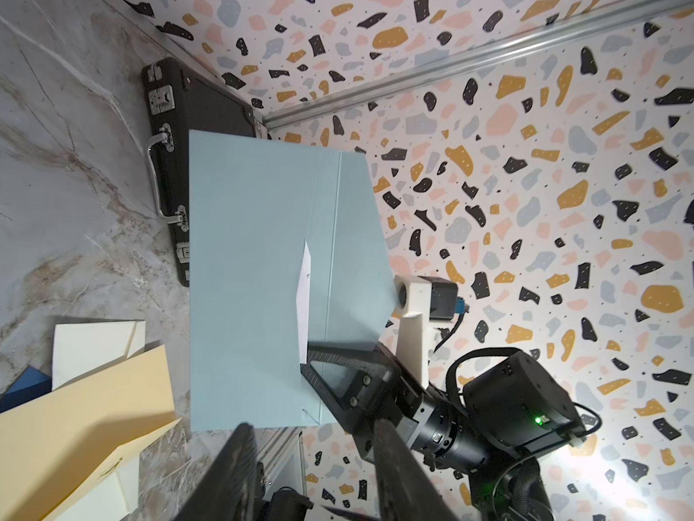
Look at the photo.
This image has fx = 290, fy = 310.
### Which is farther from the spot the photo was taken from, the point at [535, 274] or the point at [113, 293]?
the point at [535, 274]

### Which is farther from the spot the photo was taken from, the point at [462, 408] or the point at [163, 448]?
the point at [163, 448]

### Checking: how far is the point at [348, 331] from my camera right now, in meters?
approximately 0.247 metres

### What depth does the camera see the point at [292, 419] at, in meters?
approximately 0.238 metres

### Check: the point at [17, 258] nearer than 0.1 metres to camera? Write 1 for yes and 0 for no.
0

